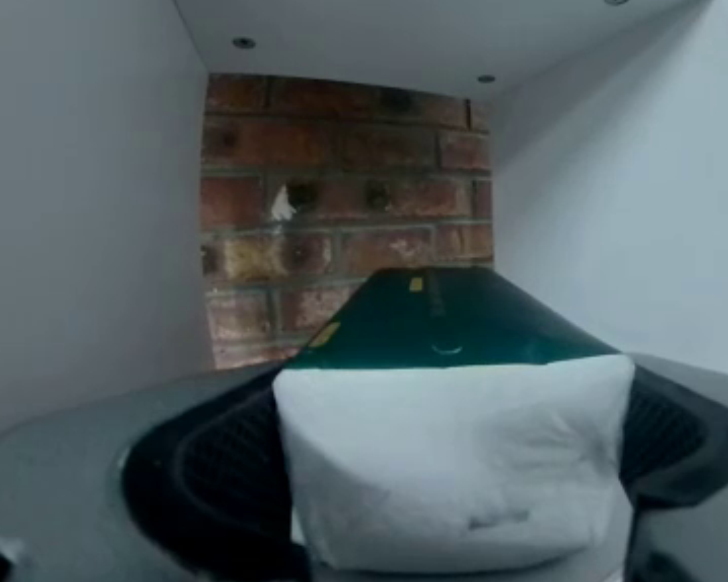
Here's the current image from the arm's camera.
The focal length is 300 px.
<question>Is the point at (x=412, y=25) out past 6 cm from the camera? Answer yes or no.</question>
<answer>Yes</answer>
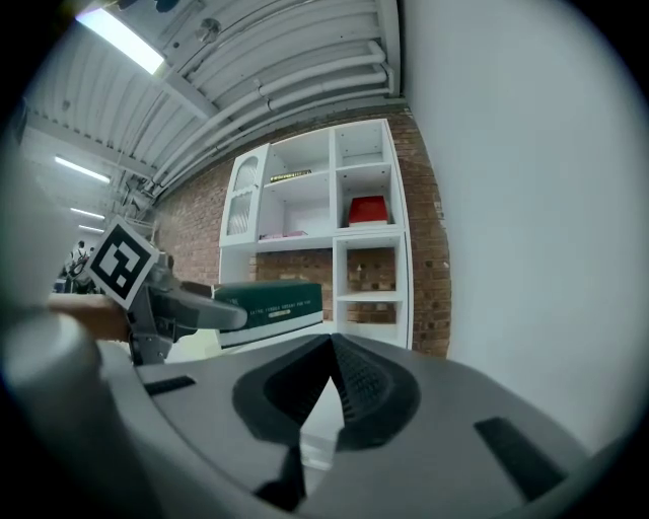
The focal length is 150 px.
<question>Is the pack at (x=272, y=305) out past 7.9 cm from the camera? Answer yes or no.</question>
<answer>Yes</answer>
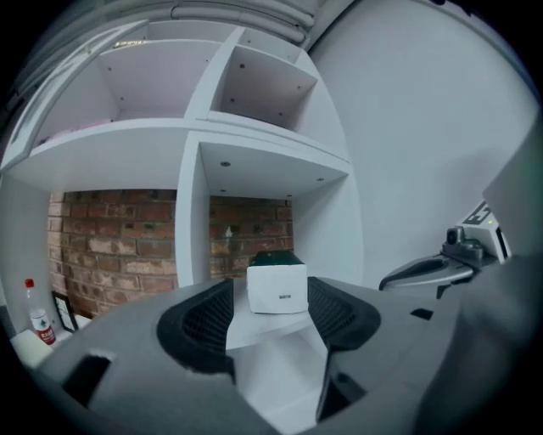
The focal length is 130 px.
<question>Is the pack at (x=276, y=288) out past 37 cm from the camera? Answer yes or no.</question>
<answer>No</answer>
